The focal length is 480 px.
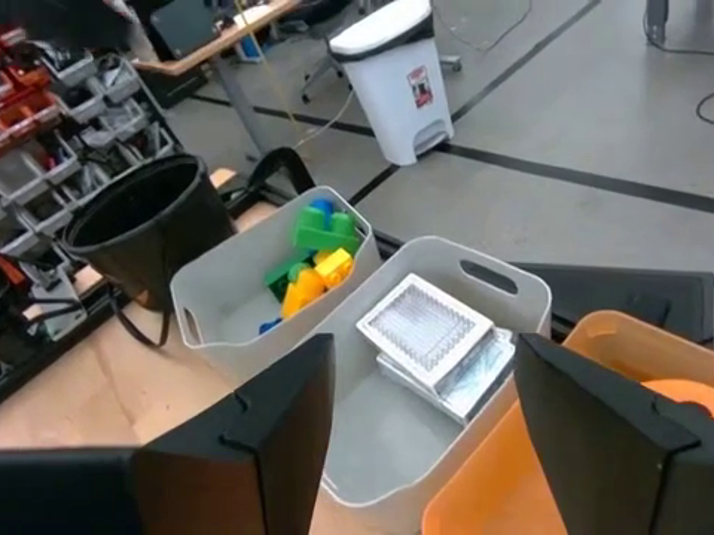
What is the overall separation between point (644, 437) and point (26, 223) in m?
2.354

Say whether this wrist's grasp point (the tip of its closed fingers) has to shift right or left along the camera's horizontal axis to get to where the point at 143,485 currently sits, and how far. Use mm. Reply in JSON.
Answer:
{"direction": "left", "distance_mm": 32}

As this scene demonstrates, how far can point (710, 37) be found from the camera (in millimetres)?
2126

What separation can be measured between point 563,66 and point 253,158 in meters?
1.808

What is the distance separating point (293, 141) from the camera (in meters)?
2.975

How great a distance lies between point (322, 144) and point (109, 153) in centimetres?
113.0

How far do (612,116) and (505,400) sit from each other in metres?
2.074

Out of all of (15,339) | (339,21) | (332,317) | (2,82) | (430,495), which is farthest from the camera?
(339,21)

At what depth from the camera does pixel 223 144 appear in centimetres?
328.2

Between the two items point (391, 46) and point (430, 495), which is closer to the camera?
point (430, 495)

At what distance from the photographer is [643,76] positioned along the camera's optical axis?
2102 millimetres

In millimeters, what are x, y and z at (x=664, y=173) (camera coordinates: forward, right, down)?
(1633, 1081, -332)

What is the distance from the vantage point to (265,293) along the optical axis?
55.5 cm

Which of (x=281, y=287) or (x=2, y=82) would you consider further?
(x=2, y=82)

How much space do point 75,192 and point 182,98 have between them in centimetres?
277.1

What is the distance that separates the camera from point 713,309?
70.7 cm

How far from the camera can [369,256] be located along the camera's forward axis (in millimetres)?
443

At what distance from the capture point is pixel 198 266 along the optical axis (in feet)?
1.683

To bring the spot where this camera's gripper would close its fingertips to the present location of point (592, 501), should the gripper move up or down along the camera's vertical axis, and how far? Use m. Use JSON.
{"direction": "down", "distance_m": 0.017}

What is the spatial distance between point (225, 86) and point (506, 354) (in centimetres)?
254.3

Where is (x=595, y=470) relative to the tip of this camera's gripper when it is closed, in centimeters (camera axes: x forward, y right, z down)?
(-3.8, 2.1, 1.2)

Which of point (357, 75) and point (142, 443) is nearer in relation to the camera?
point (142, 443)

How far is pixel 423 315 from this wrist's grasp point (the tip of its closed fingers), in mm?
262

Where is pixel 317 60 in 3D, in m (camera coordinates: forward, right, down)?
(3.607, -0.291, -1.551)

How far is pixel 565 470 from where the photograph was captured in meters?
0.080

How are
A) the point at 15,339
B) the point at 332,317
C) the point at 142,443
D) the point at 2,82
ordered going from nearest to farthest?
the point at 332,317
the point at 142,443
the point at 15,339
the point at 2,82

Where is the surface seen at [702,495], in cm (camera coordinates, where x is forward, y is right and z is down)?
(5.0, 3.8, 2.5)
